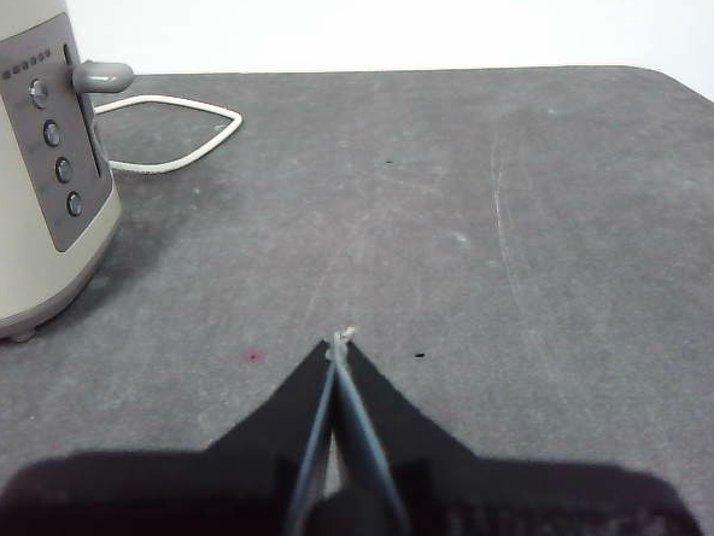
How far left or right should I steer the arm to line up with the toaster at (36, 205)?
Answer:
Roughly 0.153 meters to the left.
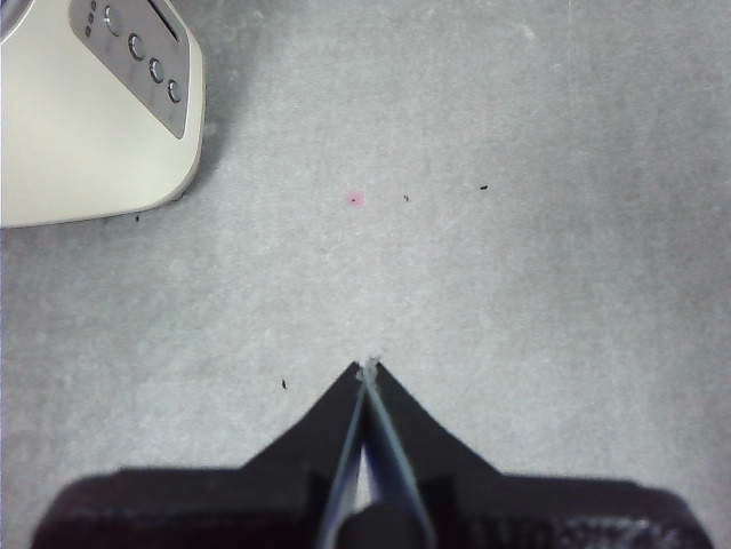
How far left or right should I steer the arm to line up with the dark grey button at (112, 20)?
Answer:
Roughly 0.133 meters to the left.
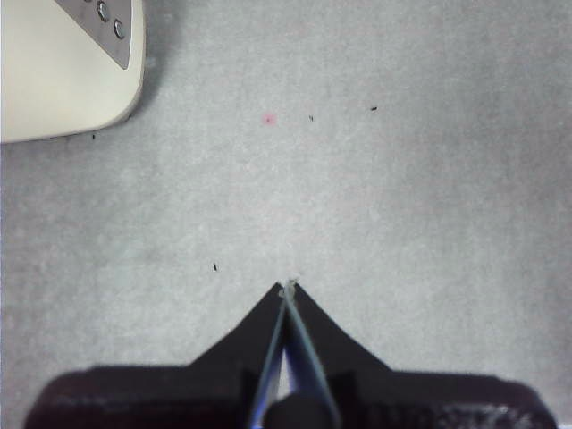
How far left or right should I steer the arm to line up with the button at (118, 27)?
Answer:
Roughly 0.131 meters to the left.
